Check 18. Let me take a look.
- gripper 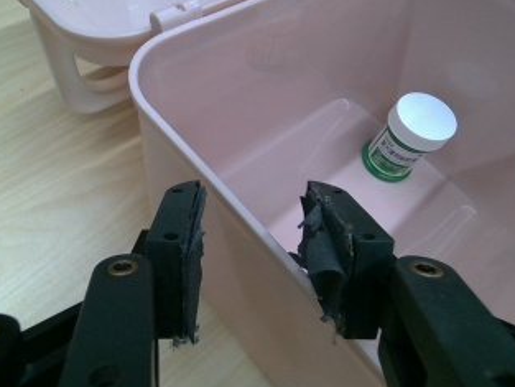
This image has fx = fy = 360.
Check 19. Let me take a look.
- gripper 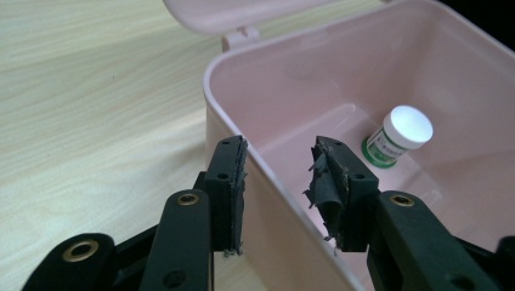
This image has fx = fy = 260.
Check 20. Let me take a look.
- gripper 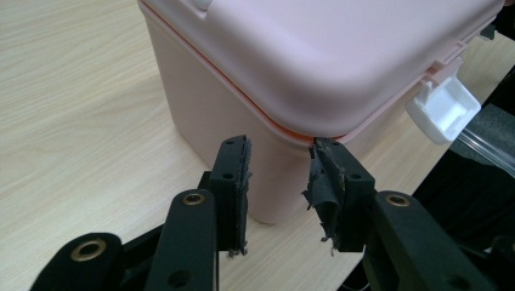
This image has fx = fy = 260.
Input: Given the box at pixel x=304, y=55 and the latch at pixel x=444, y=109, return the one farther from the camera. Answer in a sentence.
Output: The latch lies farther out.
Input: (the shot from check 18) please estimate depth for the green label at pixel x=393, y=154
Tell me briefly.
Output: 25.6 cm or so.
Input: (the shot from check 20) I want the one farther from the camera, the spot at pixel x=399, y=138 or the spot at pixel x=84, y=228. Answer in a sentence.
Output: That would be the spot at pixel x=399, y=138.
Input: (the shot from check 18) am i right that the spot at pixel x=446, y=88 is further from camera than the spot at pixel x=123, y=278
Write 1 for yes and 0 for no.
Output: 1
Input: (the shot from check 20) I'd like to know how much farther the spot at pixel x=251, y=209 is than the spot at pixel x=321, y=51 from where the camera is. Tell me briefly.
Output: Roughly 11.1 cm farther from the camera.
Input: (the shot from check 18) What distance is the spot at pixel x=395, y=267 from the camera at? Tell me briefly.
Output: 7.5 cm.
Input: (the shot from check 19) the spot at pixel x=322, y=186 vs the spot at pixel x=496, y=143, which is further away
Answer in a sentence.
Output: The spot at pixel x=496, y=143 is the farther one.
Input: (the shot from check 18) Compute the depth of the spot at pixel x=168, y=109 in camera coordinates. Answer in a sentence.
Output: That's 16.1 cm.
